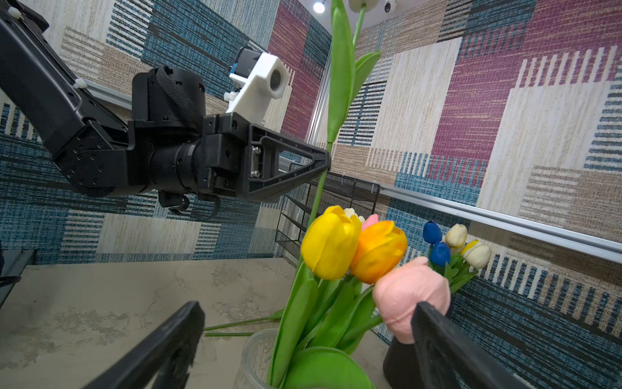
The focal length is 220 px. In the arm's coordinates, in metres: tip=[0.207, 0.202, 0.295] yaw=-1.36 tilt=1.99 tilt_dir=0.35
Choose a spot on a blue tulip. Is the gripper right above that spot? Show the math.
Blue tulip: at (432, 235)
Going straight down, the gripper lands: below the image
Gap right in the image ≈ 0.256 m
Gap up in the image ≈ 0.343 m
Image right, in the arm's axes = (cos(yaw), sin(yaw)) = (cos(-1.36), sin(-1.36)) = (0.209, -0.978)
Image up, in the arm's axes = (-sin(yaw), cos(yaw)) = (0.978, 0.209)
Move = gap right × image right + gap up × image up = 0.256 × (0.209, -0.978) + 0.343 × (0.978, 0.209) = (0.389, -0.179) m
Target = tip + move = (0.207, 0.202) + (0.389, -0.179) = (0.596, 0.023) m
Distance to move = √(0.389² + (-0.179)²) = 0.428 m
Lined up (within 0.02 m)? 0.428 ≥ 0.02, so no
